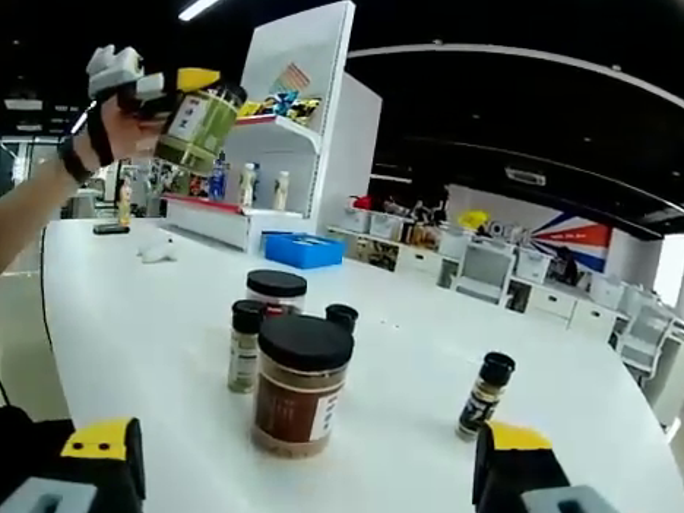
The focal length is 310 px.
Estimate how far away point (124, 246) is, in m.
0.951
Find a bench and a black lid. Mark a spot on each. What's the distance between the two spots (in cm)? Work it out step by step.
Bench: at (412, 510), depth ~ 20.7 cm
Black lid: at (307, 342), depth ~ 25.1 cm
Offset across the image ~ 18.2 cm
Depth offset = 25.1 - 20.7 = 4.4 cm
Straight-line distance = sqrt(offset across the image**2 + depth offset**2) = sqrt(18.2**2 + 4.4**2) = 18.7 cm
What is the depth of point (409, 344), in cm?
57.4
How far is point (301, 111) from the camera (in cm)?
123.6
